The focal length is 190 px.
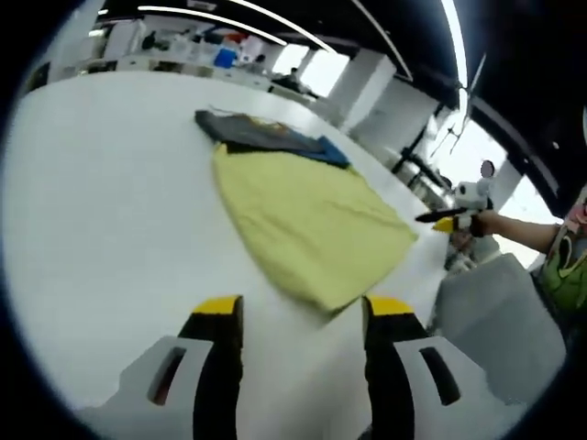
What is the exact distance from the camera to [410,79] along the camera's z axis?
340.8 centimetres

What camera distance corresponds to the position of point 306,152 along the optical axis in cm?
39.8

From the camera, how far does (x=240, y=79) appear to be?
6.073 ft

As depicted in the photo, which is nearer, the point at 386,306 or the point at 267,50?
the point at 386,306

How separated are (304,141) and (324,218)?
27.2 cm

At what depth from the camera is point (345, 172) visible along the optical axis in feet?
1.412

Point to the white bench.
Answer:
(101, 237)

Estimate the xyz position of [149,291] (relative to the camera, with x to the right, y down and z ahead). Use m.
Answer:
(-0.097, 0.049, 0.089)

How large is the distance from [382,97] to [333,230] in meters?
5.486

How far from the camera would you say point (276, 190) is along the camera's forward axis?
9.46 inches

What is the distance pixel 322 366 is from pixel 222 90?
828 mm

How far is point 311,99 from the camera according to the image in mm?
2591

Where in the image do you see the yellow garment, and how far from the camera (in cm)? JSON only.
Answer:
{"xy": [312, 225], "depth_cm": 22.3}

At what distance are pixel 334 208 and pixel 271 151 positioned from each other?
0.491ft

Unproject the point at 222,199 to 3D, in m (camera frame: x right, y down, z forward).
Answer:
(-0.080, -0.015, 0.186)

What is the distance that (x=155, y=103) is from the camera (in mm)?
282

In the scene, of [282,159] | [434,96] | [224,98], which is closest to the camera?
[282,159]

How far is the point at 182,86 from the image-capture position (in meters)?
0.451
